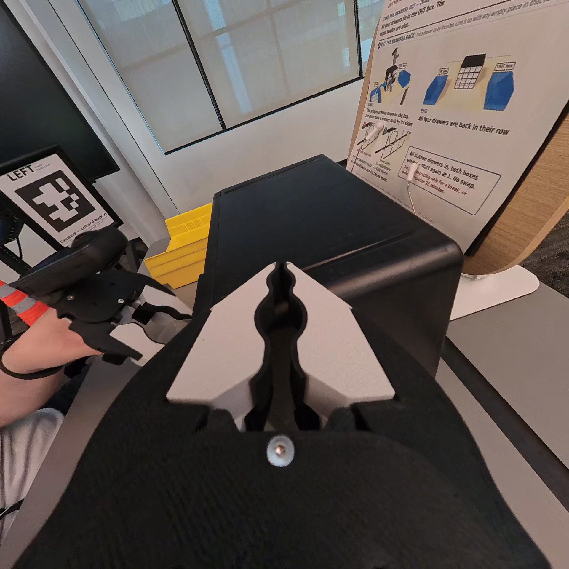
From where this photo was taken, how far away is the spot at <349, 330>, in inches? About 3.4 in.
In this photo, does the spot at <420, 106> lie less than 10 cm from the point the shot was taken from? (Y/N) N
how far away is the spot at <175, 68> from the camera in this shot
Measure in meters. Depth: 2.221 m.
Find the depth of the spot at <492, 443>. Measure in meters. About 0.227 m.
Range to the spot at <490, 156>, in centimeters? It's 19.5 cm away.
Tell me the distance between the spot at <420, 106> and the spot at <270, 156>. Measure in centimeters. Roughly 280.3 cm in a straight line.
